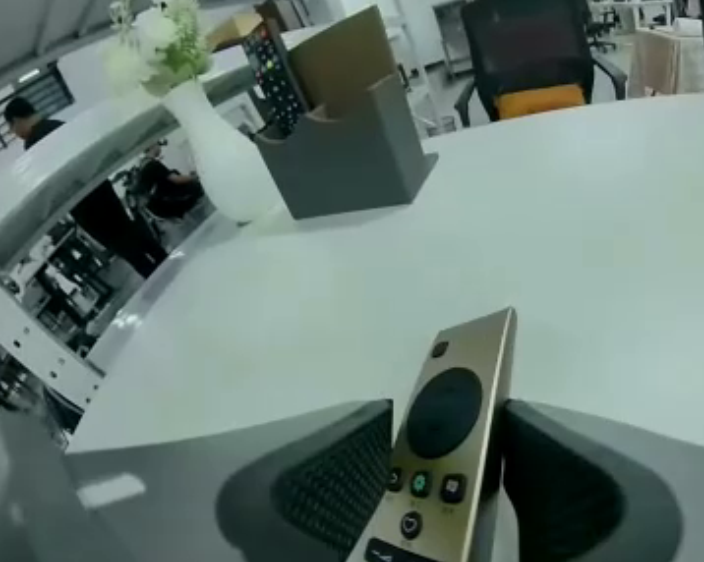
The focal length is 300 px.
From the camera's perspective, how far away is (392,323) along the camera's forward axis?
0.579ft

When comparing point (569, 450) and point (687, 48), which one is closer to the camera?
point (569, 450)

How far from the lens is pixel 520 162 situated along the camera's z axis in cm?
22.5

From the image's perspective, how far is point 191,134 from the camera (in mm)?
380

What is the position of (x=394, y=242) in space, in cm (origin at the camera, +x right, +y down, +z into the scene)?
(3.2, -3.0, 23.2)

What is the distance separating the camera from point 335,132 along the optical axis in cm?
24.9

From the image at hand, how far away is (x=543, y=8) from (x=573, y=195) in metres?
1.249

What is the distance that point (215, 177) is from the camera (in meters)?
0.403

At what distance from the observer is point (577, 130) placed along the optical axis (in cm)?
21.6

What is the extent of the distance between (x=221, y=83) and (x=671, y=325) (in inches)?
33.69

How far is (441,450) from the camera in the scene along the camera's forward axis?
3.77 inches

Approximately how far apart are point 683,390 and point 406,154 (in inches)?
9.96

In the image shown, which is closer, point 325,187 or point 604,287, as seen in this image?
point 604,287

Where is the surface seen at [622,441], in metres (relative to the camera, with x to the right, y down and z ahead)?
(0.067, 0.046, 0.053)

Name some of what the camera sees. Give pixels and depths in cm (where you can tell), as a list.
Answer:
- remote control (427, 541)
- grey holder (343, 164): 26.8 cm

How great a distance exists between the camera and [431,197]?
25.3cm

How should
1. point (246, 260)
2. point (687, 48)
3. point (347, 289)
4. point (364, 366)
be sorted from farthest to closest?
1. point (687, 48)
2. point (246, 260)
3. point (347, 289)
4. point (364, 366)

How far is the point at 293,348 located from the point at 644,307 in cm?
20.7
